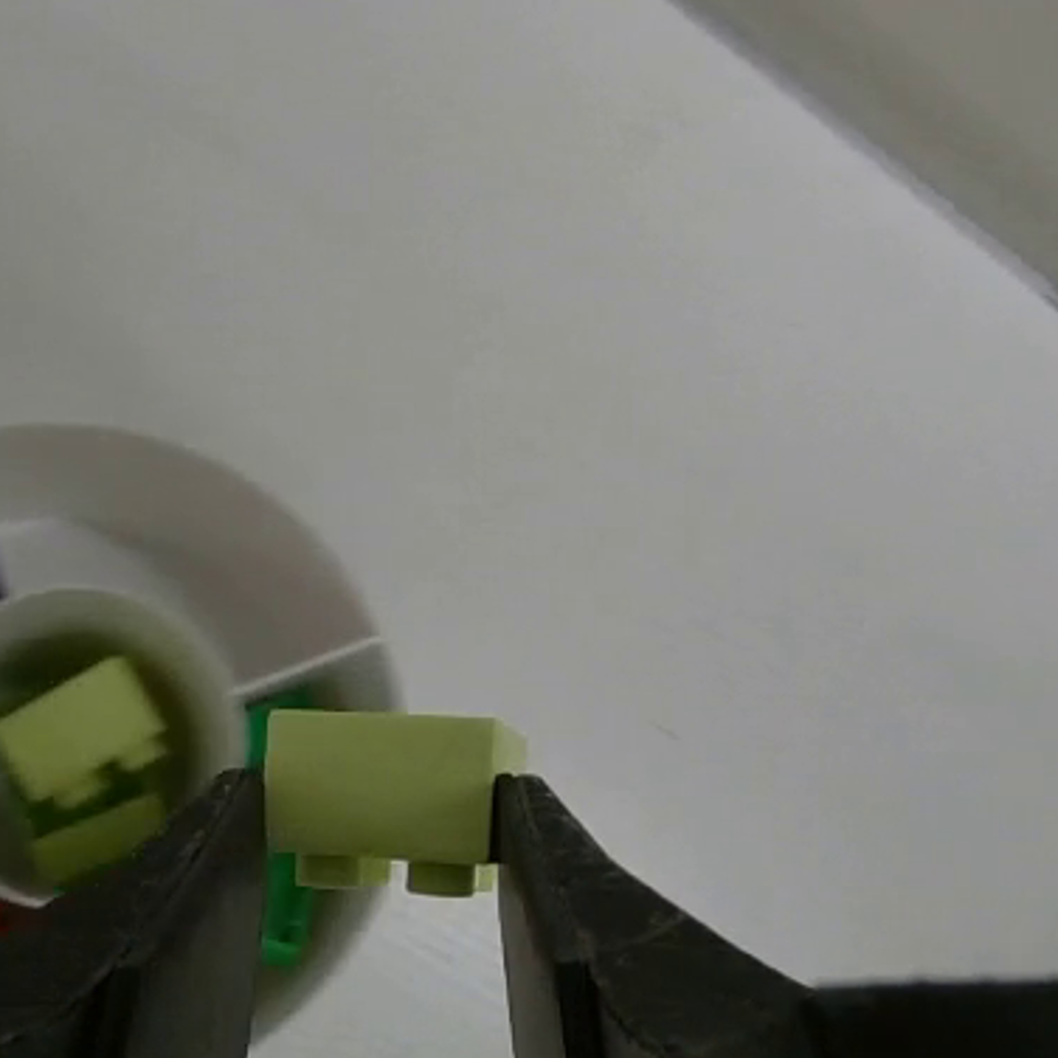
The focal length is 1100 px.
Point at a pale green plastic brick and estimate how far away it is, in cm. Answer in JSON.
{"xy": [361, 786], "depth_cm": 14.3}
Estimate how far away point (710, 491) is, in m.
0.409
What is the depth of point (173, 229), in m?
0.356
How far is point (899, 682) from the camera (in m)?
0.424
